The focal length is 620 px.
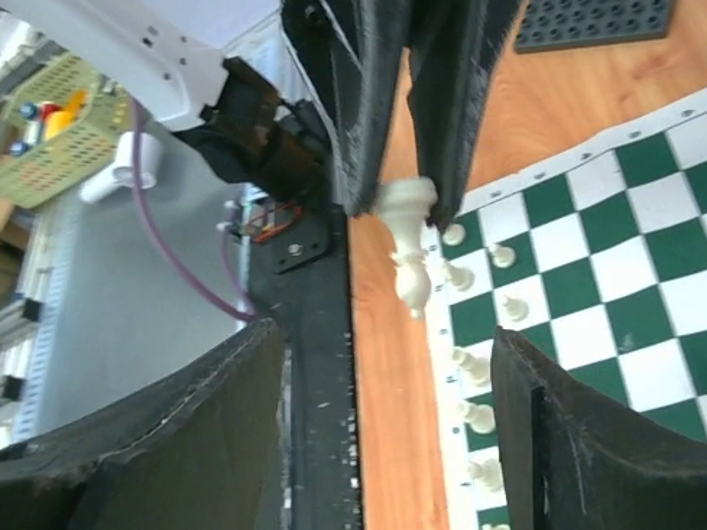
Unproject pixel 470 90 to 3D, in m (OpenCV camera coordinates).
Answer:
(0.030, -0.045, 0.158)

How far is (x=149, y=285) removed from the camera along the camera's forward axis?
2.413 ft

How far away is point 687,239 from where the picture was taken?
37.4 centimetres

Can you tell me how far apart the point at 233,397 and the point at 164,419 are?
0.064 feet

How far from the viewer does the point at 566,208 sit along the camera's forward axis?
17.24 inches

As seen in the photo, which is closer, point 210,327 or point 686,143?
point 686,143

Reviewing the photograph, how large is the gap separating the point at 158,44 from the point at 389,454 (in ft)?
1.14

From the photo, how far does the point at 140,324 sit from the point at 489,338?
435 mm

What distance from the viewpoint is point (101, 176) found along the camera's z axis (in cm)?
87.1

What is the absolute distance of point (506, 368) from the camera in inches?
4.68

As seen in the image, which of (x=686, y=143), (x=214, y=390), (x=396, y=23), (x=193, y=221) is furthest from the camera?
(x=193, y=221)

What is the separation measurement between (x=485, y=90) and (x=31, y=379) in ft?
2.66

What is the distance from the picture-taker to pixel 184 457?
88mm

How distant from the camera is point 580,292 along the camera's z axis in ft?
1.33

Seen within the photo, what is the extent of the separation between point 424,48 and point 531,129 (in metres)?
0.33

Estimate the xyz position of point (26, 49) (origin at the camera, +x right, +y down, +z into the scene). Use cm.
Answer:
(-64.8, -43.0, 129.0)

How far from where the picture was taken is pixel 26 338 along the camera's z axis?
0.87m

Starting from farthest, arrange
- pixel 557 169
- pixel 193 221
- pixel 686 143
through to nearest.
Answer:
pixel 193 221 → pixel 557 169 → pixel 686 143

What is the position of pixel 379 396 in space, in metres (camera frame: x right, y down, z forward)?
(0.021, 0.101, 0.476)

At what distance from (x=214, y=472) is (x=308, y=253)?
482 mm

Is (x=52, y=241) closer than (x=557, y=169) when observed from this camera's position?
No

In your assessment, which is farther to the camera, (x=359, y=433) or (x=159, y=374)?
(x=159, y=374)

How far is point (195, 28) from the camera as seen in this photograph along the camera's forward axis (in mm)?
843
